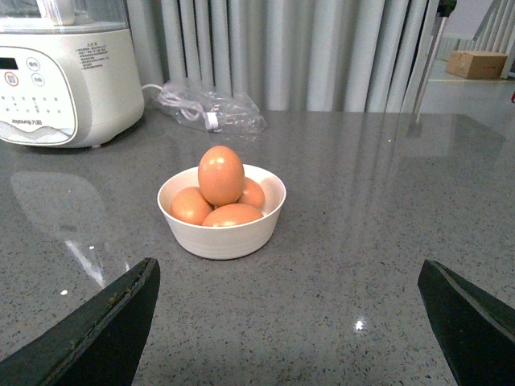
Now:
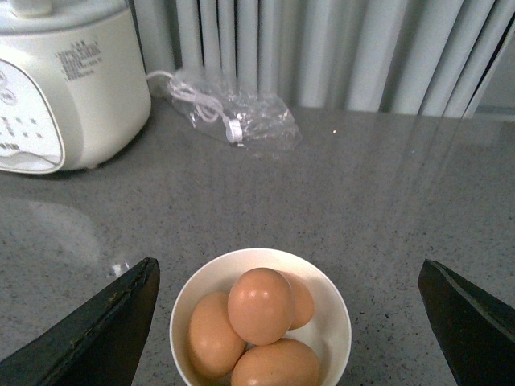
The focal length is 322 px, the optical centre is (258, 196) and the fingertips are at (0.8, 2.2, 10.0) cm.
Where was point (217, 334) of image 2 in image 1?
[192, 204]
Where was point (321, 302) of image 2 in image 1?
[270, 194]
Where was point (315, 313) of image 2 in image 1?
[265, 203]
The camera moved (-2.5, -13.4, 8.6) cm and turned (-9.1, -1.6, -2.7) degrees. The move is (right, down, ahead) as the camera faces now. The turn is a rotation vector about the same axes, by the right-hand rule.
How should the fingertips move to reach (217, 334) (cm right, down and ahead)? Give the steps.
Same point in image 1: (192, 204)
Lens distortion: small
Without the rotation = (192, 204) rotated by (9.1, 1.6, 2.7) degrees = (202, 150)
Parallax in y = 150 - 334 = -184 px
Pixels from centre = 150 - 196 = -46 px
Depth = (focal length * move down - pixels from centre * move ahead) / parallax = (322 * (-13.4) - (-46) * 8.6) / (-184) = (-4314.8 - (-395.6)) / (-184) = -3919.2 / (-184) = 21.3 cm
Right of the camera = (x - centre x) * depth / focal length = (217 - 258) * 21.3 / 322 = -2.7 cm
Down from the camera = (y - centre y) * depth / focal length = (334 - 196) * 21.3 / 322 = 9.1 cm
Offset = (right, down, depth) - fingertips = (-2.7, 9.1, 21.3) - (0.8, 2.2, 10.0) = (-3.5, 6.9, 11.3) cm
Between the fingers? no
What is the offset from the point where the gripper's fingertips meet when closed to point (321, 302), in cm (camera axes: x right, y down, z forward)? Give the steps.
Same point in image 1: (270, 194)
Lens distortion: small
Without the rotation = (270, 194) rotated by (9.1, 1.6, 2.7) degrees = (281, 143)
Parallax in y = 143 - 302 = -159 px
Pixels from centre = 143 - 196 = -53 px
Depth = (focal length * move down - pixels from centre * move ahead) / parallax = (322 * (-13.4) - (-53) * 8.6) / (-159) = (-4314.8 - (-455.8)) / (-159) = -3859 / (-159) = 24.3 cm
Right of the camera = (x - centre x) * depth / focal length = (321 - 258) * 24.3 / 322 = 4.8 cm
Down from the camera = (y - centre y) * depth / focal length = (302 - 196) * 24.3 / 322 = 8.0 cm
Offset = (right, down, depth) - fingertips = (4.8, 8.0, 24.3) - (0.8, 2.2, 10.0) = (4.0, 5.8, 14.3) cm
Between the fingers? no
